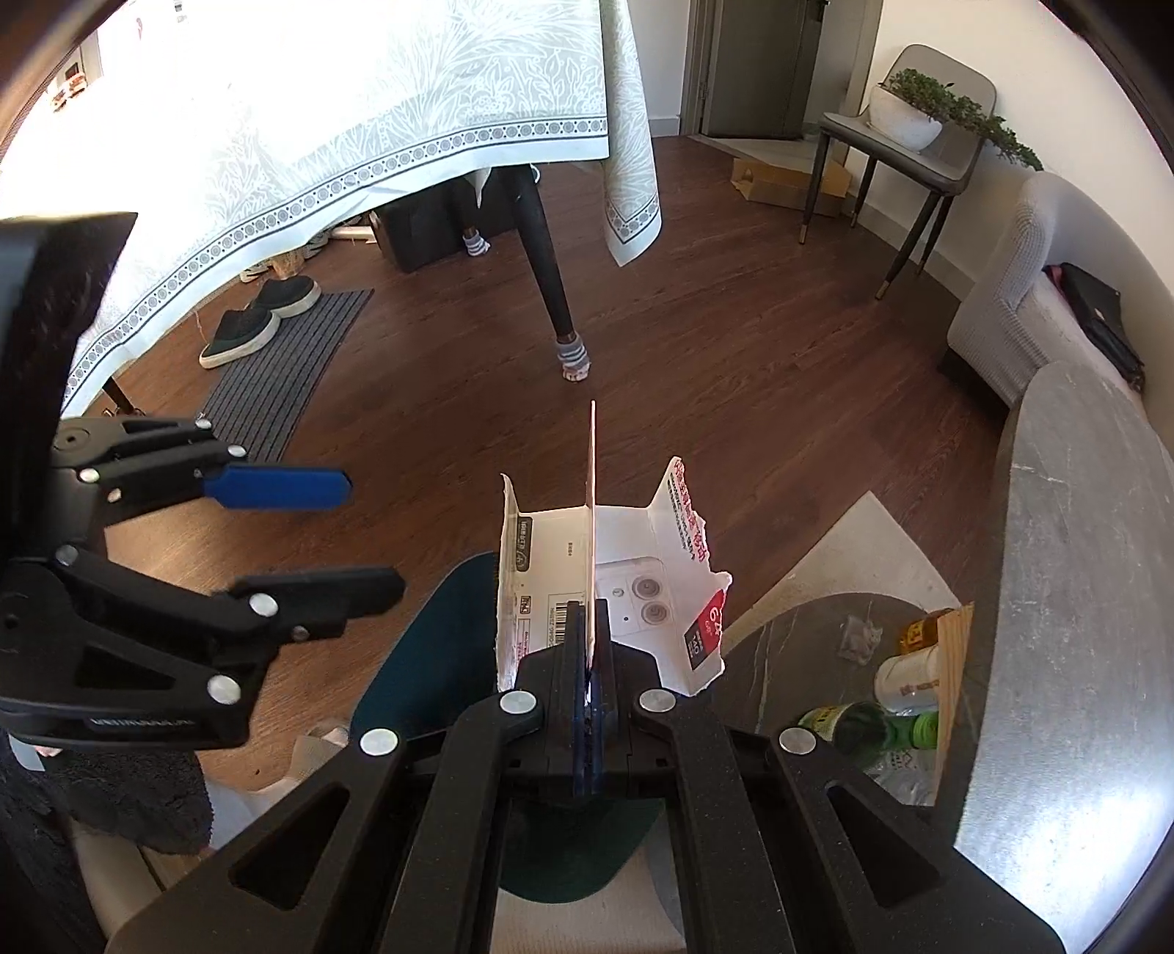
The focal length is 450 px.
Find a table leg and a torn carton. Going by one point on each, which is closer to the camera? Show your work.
Table leg: pixel (519, 180), depth: about 47.0 cm
Torn carton: pixel (646, 561), depth: about 15.2 cm
Depths: 15.2 < 47.0
Closer: torn carton
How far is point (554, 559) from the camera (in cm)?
15.1
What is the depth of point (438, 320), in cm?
88.8
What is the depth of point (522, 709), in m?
0.076
